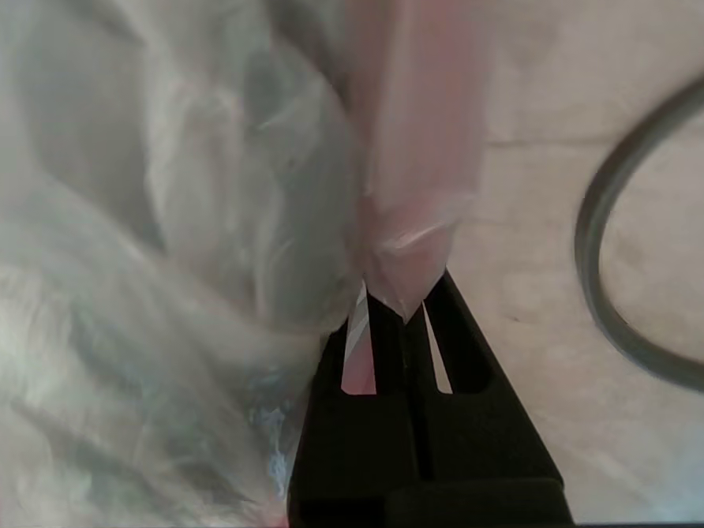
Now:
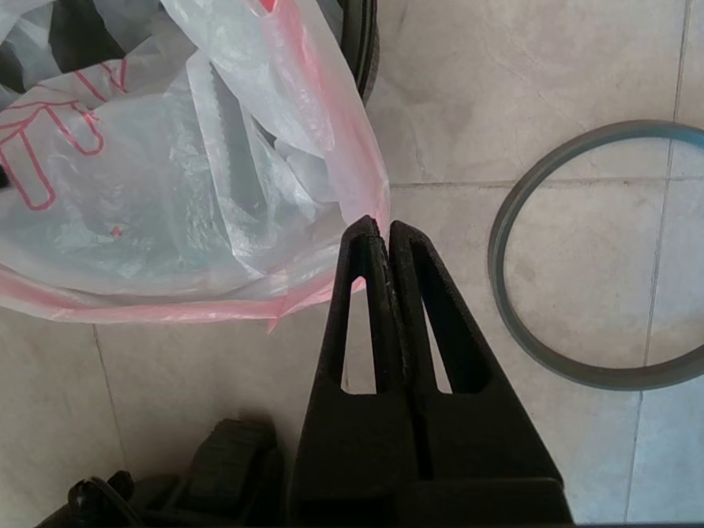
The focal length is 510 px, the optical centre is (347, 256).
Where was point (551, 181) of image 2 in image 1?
[681, 131]
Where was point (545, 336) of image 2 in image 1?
[652, 331]
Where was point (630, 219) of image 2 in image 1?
out of view
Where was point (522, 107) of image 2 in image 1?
[641, 17]
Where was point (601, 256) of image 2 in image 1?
out of view
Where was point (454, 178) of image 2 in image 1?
[527, 135]
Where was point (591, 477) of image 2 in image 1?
[698, 478]
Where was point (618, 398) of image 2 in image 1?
out of view
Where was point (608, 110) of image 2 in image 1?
out of view
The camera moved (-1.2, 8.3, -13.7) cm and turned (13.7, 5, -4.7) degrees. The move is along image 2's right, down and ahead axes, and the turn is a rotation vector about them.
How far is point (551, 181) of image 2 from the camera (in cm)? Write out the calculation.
Same point in image 1: (681, 131)
Lens distortion: small
Corrected for the turn = (681, 131) rotated by (-13.7, -5, 4.7) degrees = (618, 282)
Shift in y = 282 - 181 = 101 px
Pixels from centre = 282 - 256 = 26 px
Depth = (focal length · move down - pixels from centre · move ahead) / shift = (510 · 8.3 - 26 · (-13.7)) / 101 = (4233 - (-356.2)) / 101 = 4589.2 / 101 = 45.4 cm
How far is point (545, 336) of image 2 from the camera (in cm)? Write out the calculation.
Same point in image 1: (652, 331)
Lens distortion: small
Corrected for the turn = (652, 331) rotated by (-13.7, -5, 4.7) degrees = (601, 480)
Shift in y = 480 - 336 = 144 px
Pixels from centre = 480 - 256 = 224 px
Depth = (focal length · move down - pixels from centre · move ahead) / shift = (510 · 8.3 - 224 · (-13.7)) / 144 = (4233 - (-3068.8)) / 144 = 7301.8 / 144 = 50.7 cm
